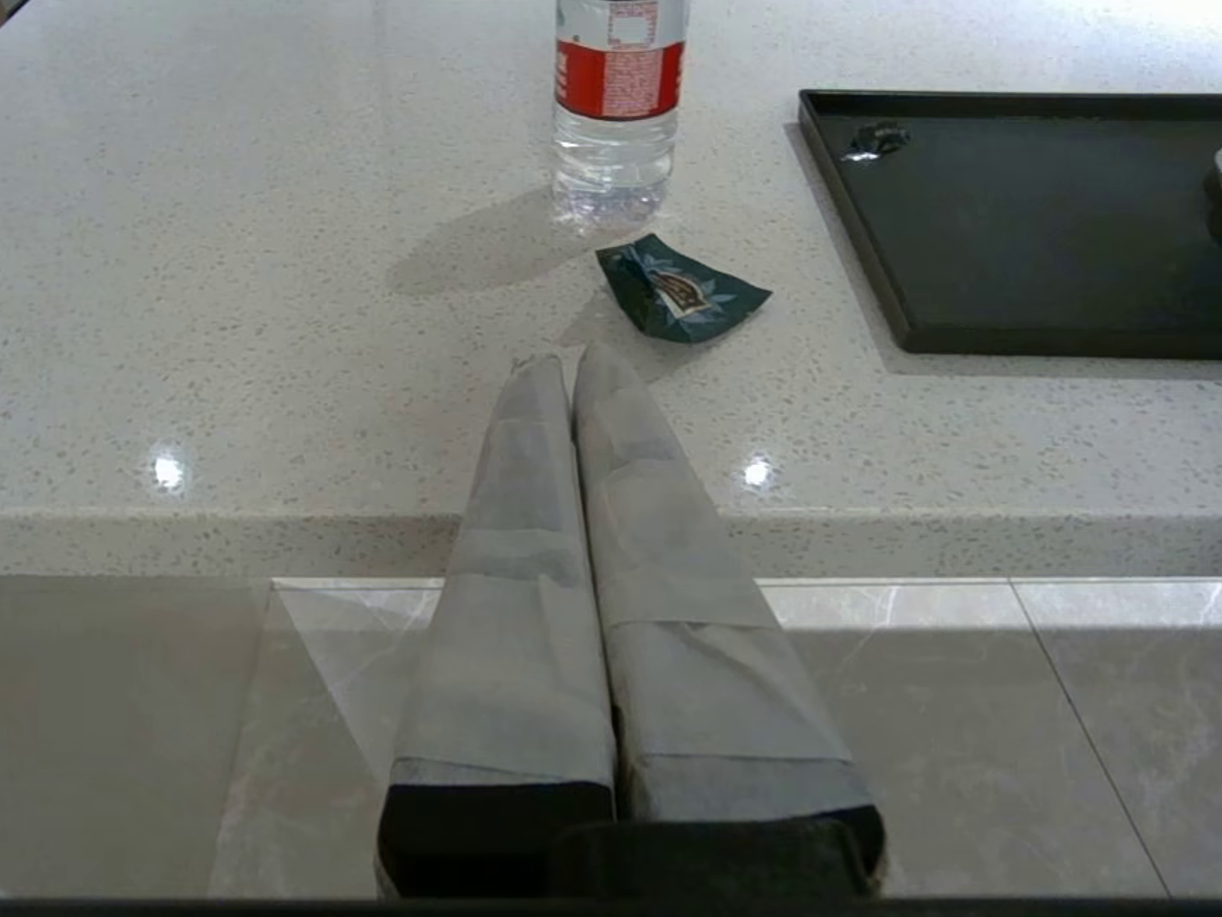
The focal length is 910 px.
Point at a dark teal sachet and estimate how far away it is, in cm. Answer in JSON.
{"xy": [684, 289], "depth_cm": 43.2}
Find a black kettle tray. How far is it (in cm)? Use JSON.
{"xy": [1042, 230], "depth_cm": 46.3}
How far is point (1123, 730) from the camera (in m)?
1.153
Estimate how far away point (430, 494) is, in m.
0.344
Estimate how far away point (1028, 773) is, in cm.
111.9
